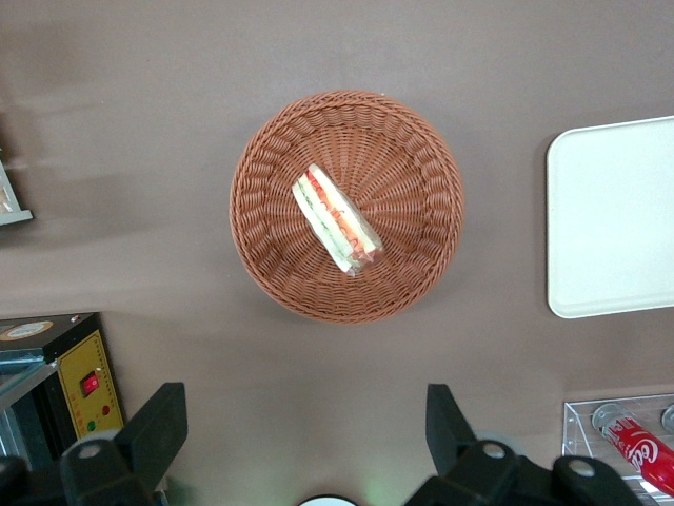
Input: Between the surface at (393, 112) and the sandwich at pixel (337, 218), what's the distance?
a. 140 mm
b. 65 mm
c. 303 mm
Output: a. 140 mm
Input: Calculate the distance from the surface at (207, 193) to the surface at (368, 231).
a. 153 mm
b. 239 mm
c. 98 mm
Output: b. 239 mm
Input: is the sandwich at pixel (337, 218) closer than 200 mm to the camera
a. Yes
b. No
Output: b. No
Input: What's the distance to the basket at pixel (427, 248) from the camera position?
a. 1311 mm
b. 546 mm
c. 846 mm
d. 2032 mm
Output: b. 546 mm
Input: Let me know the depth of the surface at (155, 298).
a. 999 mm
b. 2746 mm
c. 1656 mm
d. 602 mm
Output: d. 602 mm
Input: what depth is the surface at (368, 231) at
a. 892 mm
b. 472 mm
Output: b. 472 mm
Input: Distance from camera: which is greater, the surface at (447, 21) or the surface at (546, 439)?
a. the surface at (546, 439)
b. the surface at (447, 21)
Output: a. the surface at (546, 439)
